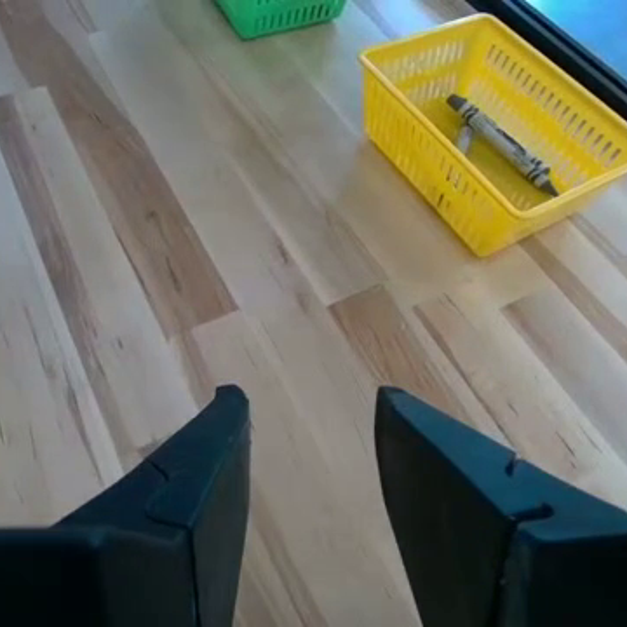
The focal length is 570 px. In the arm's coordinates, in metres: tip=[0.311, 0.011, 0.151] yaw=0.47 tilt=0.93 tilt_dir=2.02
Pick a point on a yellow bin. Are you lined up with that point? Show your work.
Yellow bin: at (485, 148)
Where the gripper would land if lowered straight down: (283, 560)
Error right in the image ≈ 0.143 m
Error up in the image ≈ 0.263 m
Image right, in the arm's axes = (cos(yaw), sin(yaw)) = (cos(0.47), sin(0.47)) = (0.892, 0.453)
Image up, in the arm's axes = (-sin(yaw), cos(yaw)) = (-0.453, 0.892)
Move = error right × image right + error up × image up = 0.143 × (0.892, 0.453) + 0.263 × (-0.453, 0.892) = (0.008, 0.299) m
New position = tip + move = (0.311, 0.011) + (0.008, 0.299) = (0.319, 0.310) m
Length of the move = √(0.008² + 0.299²) = 0.299 m
Lined up (within 0.02 m)? 0.299 ≥ 0.02, so no
